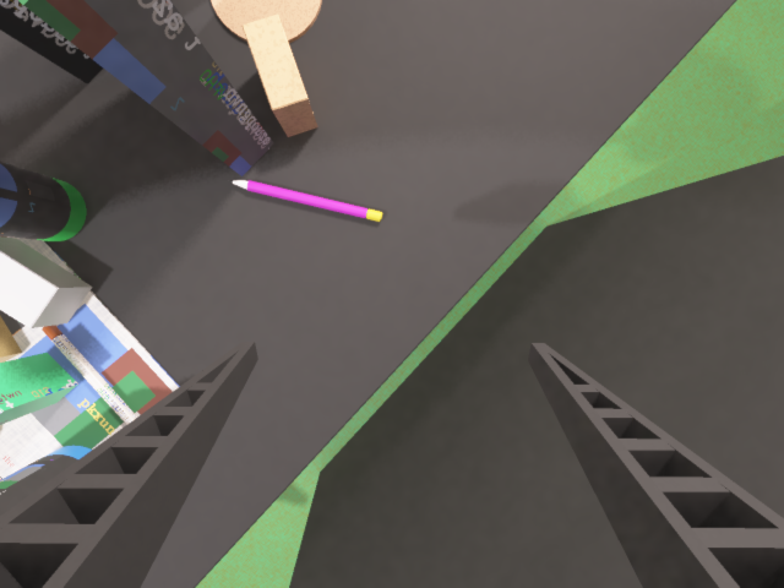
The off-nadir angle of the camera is 4 degrees.
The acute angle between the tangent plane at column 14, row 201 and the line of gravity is 0 degrees.
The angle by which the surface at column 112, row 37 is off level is 90 degrees.
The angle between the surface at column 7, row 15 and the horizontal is 79 degrees.
